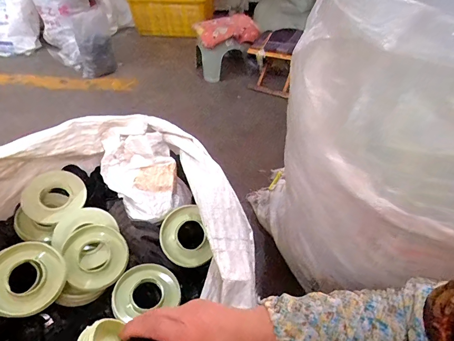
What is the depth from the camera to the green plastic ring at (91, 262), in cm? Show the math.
Edges: (61, 254), (129, 254)
Actual size across the line of sight ≈ 14.0 cm
Size in the image = 129 - 61 = 68 px
Focal length ≈ 330 px
Depth = focal length · actual size / size in the image = 330 · 14.0 / 68 = 67.9 cm
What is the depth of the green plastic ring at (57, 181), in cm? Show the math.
Edges: (20, 197), (86, 197)
Actual size across the line of sight ≈ 14.8 cm
Size in the image = 86 - 20 = 66 px
Depth = focal length · actual size / size in the image = 330 · 14.8 / 66 = 74.0 cm
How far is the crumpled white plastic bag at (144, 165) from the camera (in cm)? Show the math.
Edges: (112, 128), (159, 221)
Actual size across the line of sight ≈ 24.0 cm
Size in the image = √((159 - 112)² + (221 - 128)²) = 104 px
Depth = focal length · actual size / size in the image = 330 · 24.0 / 104 = 76.2 cm
